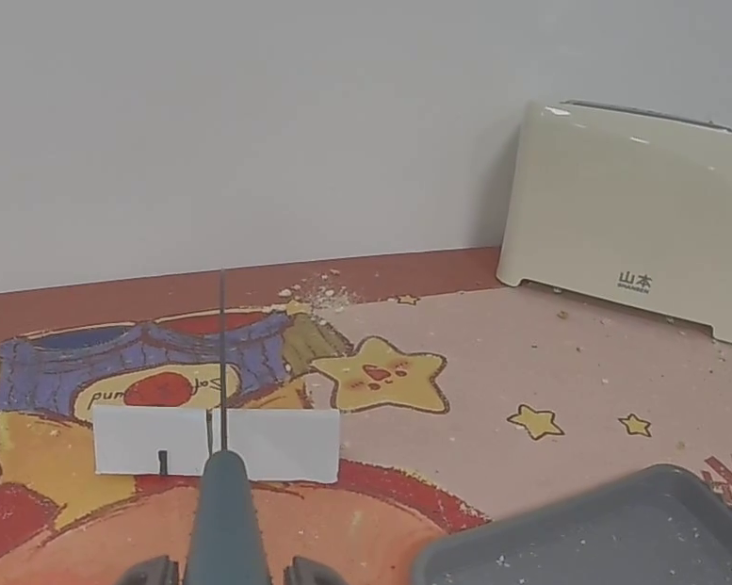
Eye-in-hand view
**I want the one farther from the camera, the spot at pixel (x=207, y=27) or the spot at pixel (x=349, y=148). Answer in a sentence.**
It's the spot at pixel (x=349, y=148).

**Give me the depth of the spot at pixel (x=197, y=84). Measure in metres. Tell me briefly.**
Estimated at 0.364 m.

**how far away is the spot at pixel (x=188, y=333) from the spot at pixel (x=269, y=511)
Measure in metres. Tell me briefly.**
Just about 0.170 m.

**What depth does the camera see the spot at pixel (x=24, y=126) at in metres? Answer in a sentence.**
The camera is 0.319 m from the spot at pixel (x=24, y=126).

